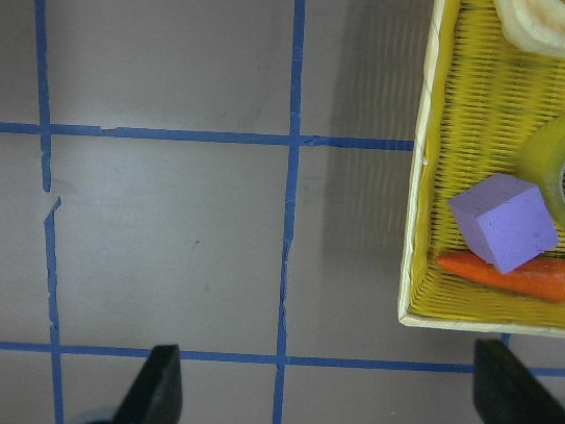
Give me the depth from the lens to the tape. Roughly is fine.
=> 430 mm
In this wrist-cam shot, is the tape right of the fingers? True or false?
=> True
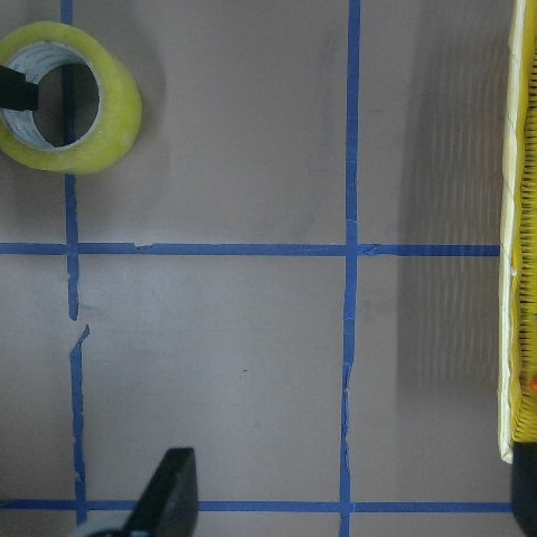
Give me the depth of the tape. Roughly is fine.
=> 396 mm
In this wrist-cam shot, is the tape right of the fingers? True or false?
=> False
